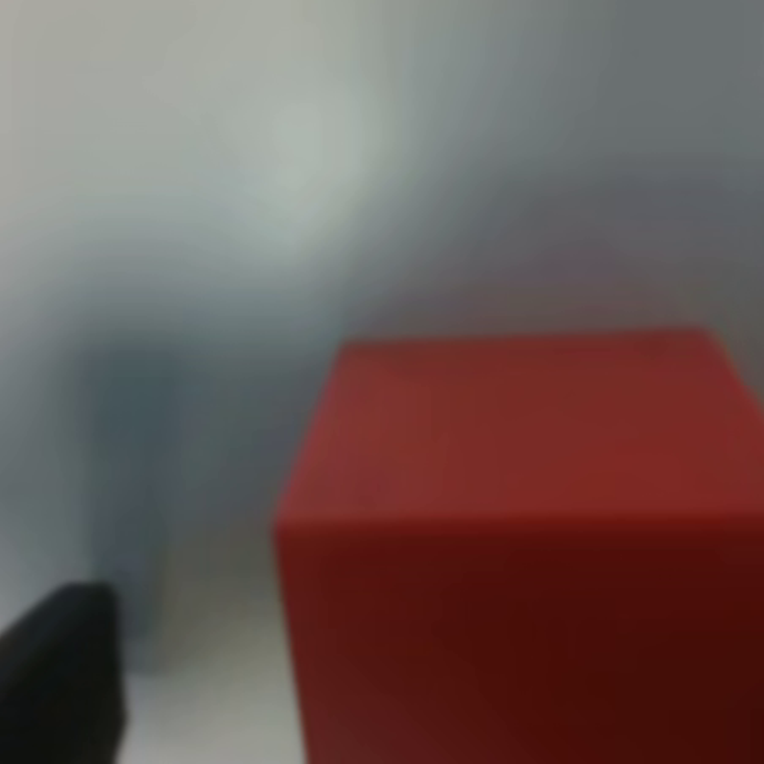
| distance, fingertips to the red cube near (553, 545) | 0.039 meters |
